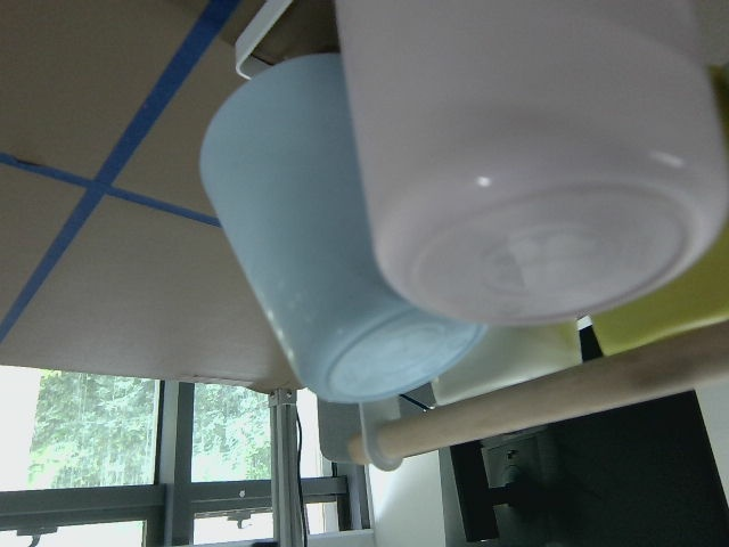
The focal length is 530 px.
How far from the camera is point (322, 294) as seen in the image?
0.12m

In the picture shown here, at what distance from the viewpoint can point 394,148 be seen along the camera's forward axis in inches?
3.34

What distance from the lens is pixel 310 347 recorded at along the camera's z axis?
0.13 metres

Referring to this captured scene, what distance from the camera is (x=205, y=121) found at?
0.27 metres

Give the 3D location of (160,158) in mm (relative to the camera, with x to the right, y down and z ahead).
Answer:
(-116, -63, 296)

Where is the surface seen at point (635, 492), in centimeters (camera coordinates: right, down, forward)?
(25.5, 21.0, 49.8)

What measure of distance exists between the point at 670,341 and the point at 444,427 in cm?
7.2

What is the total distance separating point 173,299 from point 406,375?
371 mm

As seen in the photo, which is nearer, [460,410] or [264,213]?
[264,213]

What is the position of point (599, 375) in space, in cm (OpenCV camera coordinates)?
(6.0, 2.7, 13.6)

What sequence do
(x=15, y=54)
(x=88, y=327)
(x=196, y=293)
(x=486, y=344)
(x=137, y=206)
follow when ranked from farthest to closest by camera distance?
(x=88, y=327) > (x=196, y=293) > (x=137, y=206) > (x=15, y=54) > (x=486, y=344)

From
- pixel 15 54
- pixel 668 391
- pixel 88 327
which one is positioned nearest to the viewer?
pixel 668 391

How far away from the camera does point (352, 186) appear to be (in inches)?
5.05

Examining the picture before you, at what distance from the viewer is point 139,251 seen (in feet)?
1.27

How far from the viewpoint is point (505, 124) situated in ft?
0.24

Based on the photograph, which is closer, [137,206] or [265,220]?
[265,220]

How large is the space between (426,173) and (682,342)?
0.09 metres

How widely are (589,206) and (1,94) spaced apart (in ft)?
0.89

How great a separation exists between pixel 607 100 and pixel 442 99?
0.02 m

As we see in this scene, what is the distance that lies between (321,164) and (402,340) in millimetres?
48

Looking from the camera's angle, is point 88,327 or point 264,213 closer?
point 264,213

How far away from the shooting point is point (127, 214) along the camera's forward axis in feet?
1.12

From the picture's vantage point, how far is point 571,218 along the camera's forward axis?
7.9 cm
